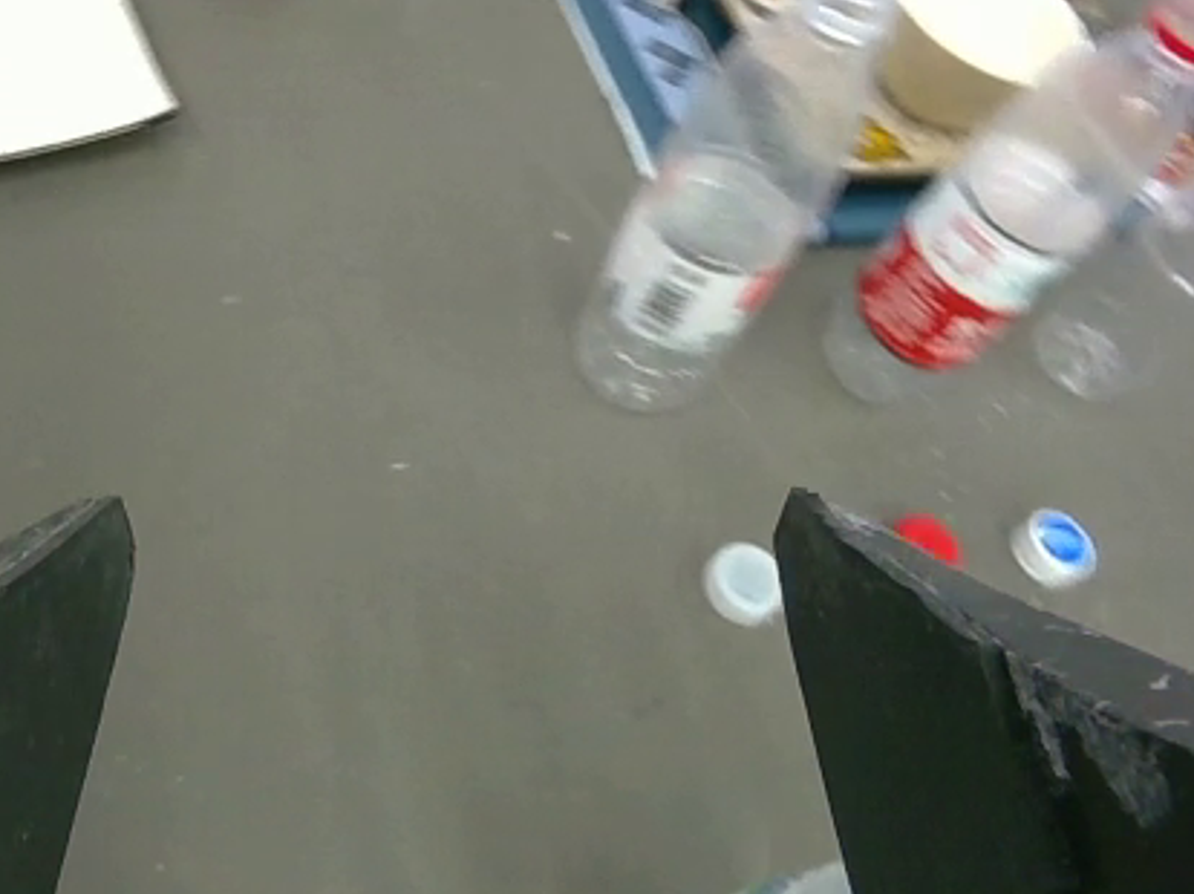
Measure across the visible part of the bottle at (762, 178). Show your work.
Real size ≈ 6.1 cm
Edges: (675, 132), (823, 211)
Size in pixels = √((823 - 675)² + (211 - 132)²) = 168 px
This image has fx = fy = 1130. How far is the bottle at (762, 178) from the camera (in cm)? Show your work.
Distance from the camera = focal length × real size / size in pixels = 1130 × 6.1 / 168 = 41.0 cm
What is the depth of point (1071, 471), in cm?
55.1
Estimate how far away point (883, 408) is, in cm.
54.7
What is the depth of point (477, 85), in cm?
60.9
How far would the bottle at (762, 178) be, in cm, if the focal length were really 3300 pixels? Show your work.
Distance from the camera = focal length × real size / size in pixels = 3300 × 6.1 / 168 = 119.8 cm
